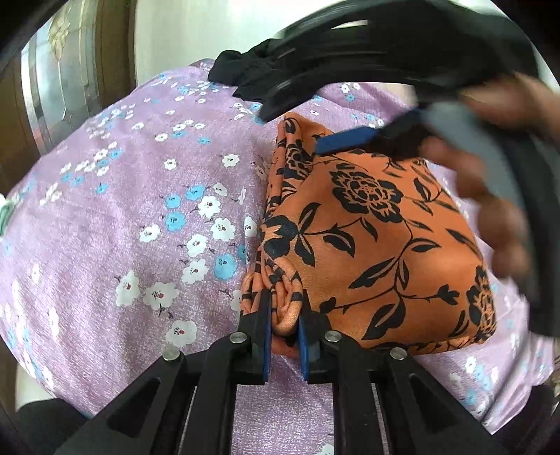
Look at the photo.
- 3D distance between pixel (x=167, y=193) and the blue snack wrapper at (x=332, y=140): no blue snack wrapper visible
- the lilac bedsheet at (x=140, y=196) camera distance: 7.2 inches
- camera range to the lilac sheet at (x=105, y=217): 6.2 inches
